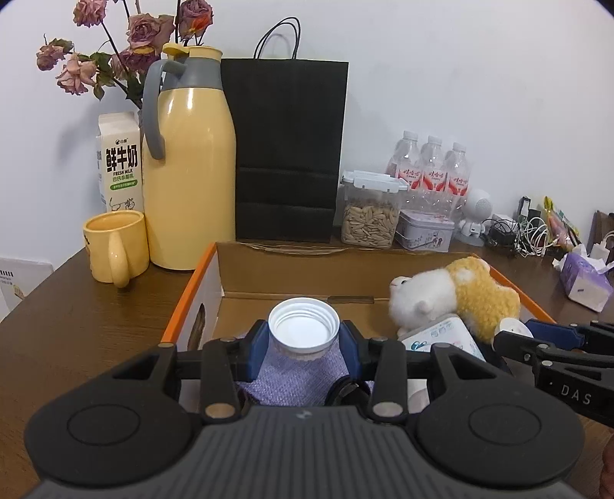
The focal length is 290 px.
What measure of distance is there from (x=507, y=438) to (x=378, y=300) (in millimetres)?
308

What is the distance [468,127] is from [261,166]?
0.486m

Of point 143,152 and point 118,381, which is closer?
point 118,381

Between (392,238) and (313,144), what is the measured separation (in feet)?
0.719

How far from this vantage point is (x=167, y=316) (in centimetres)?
28.0

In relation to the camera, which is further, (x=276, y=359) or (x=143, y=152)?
(x=143, y=152)

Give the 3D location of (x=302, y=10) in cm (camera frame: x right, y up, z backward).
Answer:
(-0.5, 50.6, -42.6)

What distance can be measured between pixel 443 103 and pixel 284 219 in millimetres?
442

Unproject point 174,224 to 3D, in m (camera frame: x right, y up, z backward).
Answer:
(-0.171, 0.042, -0.346)

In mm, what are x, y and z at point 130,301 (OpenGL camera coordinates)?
(-209, -54, -294)

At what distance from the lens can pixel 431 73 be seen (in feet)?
1.613

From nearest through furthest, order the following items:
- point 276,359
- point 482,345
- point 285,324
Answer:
1. point 285,324
2. point 276,359
3. point 482,345

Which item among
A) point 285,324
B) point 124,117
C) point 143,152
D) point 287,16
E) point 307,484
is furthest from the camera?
point 287,16

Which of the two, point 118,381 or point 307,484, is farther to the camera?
point 118,381

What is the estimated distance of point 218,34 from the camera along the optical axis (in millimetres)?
438

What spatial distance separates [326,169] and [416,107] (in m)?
0.277

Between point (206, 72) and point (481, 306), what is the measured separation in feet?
1.362

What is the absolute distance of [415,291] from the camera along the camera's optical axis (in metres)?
0.246

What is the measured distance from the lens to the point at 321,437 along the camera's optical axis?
5.1cm

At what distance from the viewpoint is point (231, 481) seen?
3.8cm

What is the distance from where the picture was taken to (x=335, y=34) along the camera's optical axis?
0.455 m

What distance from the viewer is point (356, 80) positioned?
0.502 meters

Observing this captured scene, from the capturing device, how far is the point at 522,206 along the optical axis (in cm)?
60.4
